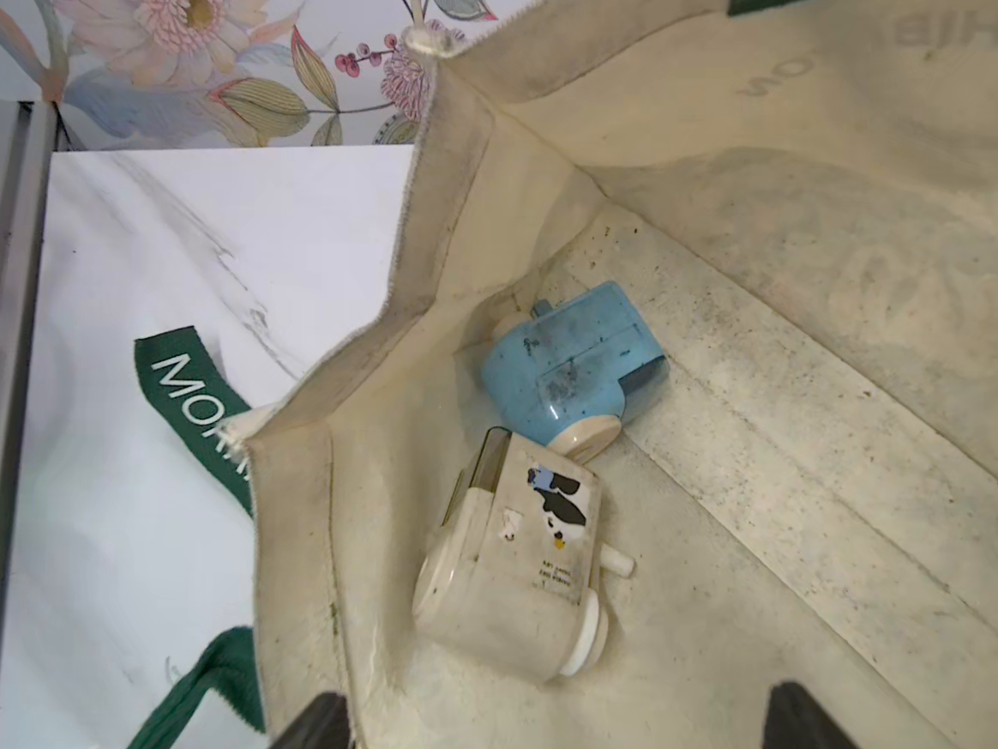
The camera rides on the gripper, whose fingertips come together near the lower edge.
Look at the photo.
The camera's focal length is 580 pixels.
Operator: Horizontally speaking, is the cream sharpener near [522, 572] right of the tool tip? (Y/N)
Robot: N
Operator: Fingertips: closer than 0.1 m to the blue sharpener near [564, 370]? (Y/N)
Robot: N
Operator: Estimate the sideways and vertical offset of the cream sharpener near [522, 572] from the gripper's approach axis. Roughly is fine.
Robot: left 1 cm, down 7 cm
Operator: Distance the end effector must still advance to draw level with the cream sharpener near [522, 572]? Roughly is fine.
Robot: approx. 12 cm
